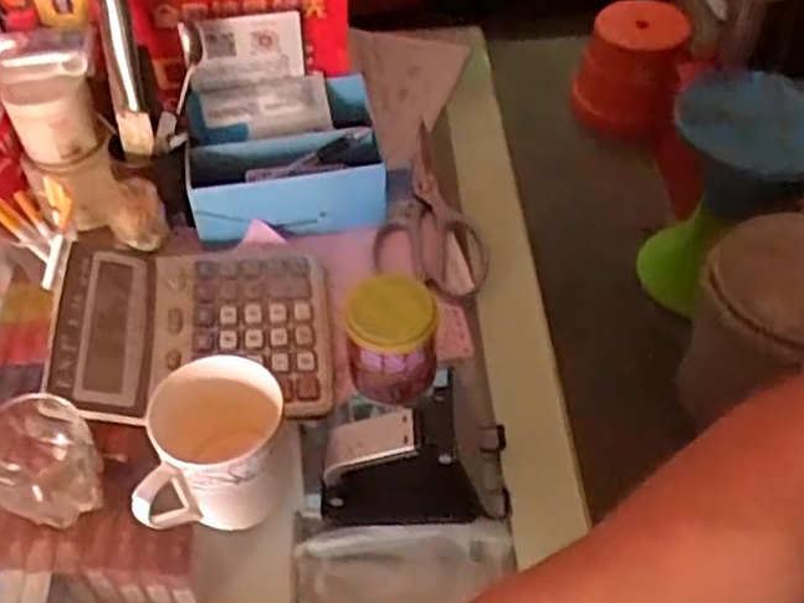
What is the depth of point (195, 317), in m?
0.637
